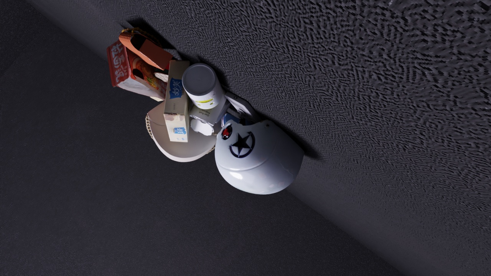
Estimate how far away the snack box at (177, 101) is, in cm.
95.7
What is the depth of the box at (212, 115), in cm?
97.3
